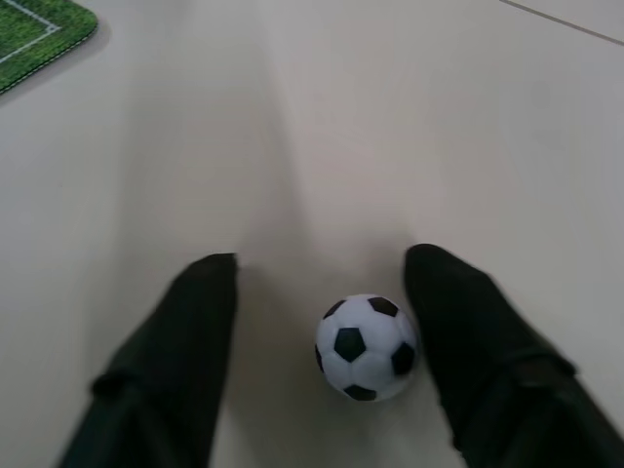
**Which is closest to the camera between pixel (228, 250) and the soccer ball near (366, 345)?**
the soccer ball near (366, 345)

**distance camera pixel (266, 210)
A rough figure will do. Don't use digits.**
five inches

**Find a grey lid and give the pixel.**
can't see any grey lid

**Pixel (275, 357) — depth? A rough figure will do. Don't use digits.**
four inches

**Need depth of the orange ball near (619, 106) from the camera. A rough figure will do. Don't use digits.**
not in this picture

